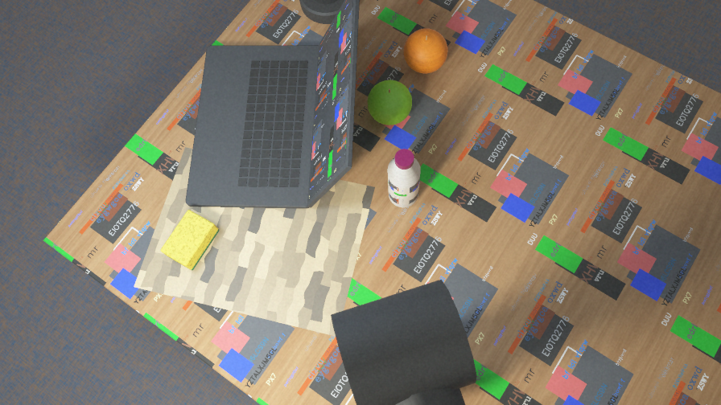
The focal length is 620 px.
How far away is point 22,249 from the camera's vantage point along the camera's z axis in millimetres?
1928

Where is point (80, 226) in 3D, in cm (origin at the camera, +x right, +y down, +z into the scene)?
(-50.9, 4.3, 113.7)

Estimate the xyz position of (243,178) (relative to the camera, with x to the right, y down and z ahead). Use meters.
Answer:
(-0.213, -0.043, 1.136)

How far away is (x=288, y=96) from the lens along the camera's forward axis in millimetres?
1188

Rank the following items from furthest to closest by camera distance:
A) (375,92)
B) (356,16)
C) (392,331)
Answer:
(375,92) → (356,16) → (392,331)

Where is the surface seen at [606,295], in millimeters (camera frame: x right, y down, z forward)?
(411, 155, 1043)

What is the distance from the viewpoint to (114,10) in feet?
7.257

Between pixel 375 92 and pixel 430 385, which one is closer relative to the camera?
pixel 430 385

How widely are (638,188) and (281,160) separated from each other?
640mm

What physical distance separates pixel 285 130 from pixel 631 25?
1.454 m

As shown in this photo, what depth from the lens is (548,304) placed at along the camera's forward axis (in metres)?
1.043

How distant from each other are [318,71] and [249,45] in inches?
6.19

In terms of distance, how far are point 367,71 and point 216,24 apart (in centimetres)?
114.3

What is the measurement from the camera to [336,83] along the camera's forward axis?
1053 millimetres

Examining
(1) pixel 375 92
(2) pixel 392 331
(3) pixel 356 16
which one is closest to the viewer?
(2) pixel 392 331

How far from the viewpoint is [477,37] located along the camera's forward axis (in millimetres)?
1224

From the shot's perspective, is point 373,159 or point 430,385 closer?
point 430,385

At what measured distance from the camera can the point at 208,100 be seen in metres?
1.196

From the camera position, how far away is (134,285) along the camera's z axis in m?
1.094

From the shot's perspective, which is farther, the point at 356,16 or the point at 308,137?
the point at 308,137

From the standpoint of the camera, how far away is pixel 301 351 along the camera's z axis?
104.0 cm

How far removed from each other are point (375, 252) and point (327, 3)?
506mm

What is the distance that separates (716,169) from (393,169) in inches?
23.11
